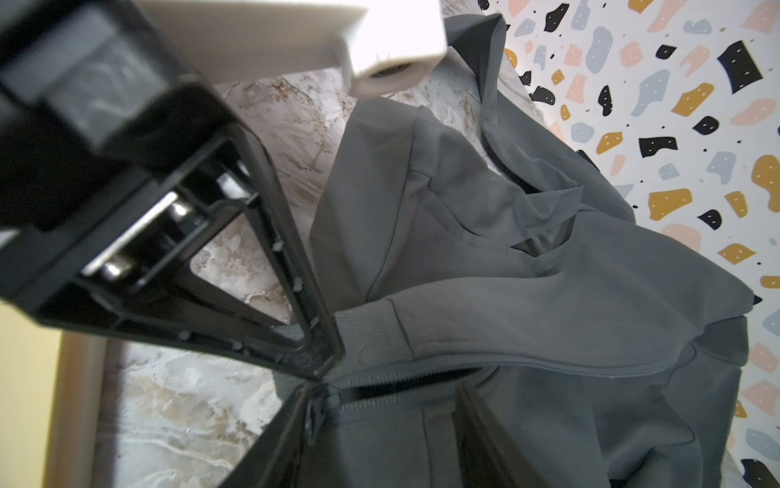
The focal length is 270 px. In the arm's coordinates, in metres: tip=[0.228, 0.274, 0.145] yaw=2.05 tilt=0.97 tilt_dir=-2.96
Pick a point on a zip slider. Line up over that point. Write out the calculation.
Zip slider: at (323, 400)
Going straight down, the gripper lands at: (312, 388)
Error right in the image ≈ -0.015 m (as if seen from straight overhead; perspective puts the point's pixel right of the landing spot)
Error up in the image ≈ -0.001 m
Image right, in the arm's axes = (cos(yaw), sin(yaw)) = (cos(2.05), sin(2.05)) = (-0.461, 0.887)
Image up, in the arm's axes = (-sin(yaw), cos(yaw)) = (-0.887, -0.461)
Move = error right × image right + error up × image up = -0.015 × (-0.461, 0.887) + (-0.001) × (-0.887, -0.461) = (0.008, -0.013) m
Goal = tip + move = (0.228, 0.274) + (0.008, -0.013) = (0.236, 0.261) m
Distance to move = √(0.008² + (-0.013)²) = 0.015 m
Lined up already (within 0.02 m)? 0.015 < 0.02, so yes
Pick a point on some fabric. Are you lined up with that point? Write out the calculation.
Fabric: at (451, 232)
Going straight down, the gripper lands at: (312, 388)
Error right in the image ≈ 0.120 m
Error up in the image ≈ 0.131 m
Image right, in the arm's axes = (cos(yaw), sin(yaw)) = (cos(2.05), sin(2.05)) = (-0.461, 0.887)
Image up, in the arm's axes = (-sin(yaw), cos(yaw)) = (-0.887, -0.461)
Move = error right × image right + error up × image up = 0.120 × (-0.461, 0.887) + 0.131 × (-0.887, -0.461) = (-0.172, 0.046) m
Goal = tip + move = (0.228, 0.274) + (-0.172, 0.046) = (0.056, 0.320) m
Distance to move = √((-0.172)² + 0.046²) = 0.178 m
Lined up (within 0.02 m)? 0.178 ≥ 0.02, so no
